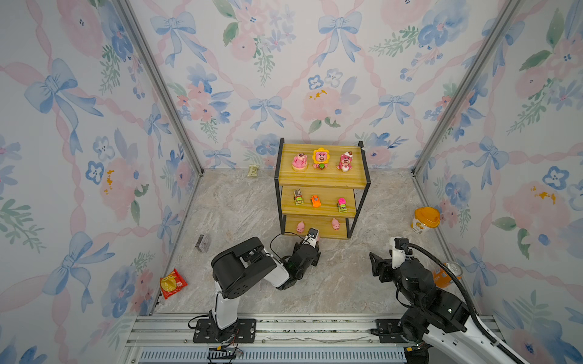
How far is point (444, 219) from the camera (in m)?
1.05
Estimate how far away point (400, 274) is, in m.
0.58
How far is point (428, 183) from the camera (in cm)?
116.8
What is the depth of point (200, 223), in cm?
102.2
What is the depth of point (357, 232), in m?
0.99
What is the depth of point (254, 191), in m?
1.14
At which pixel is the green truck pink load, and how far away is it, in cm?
(342, 204), 83.7 cm
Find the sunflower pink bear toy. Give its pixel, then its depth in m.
(321, 156), 0.721 m
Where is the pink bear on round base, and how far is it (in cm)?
(300, 163), 72.8 cm
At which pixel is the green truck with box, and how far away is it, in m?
(297, 194), 0.855 m
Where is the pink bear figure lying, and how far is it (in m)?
(345, 162), 0.716 m
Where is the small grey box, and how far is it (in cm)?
(202, 243), 90.6 cm
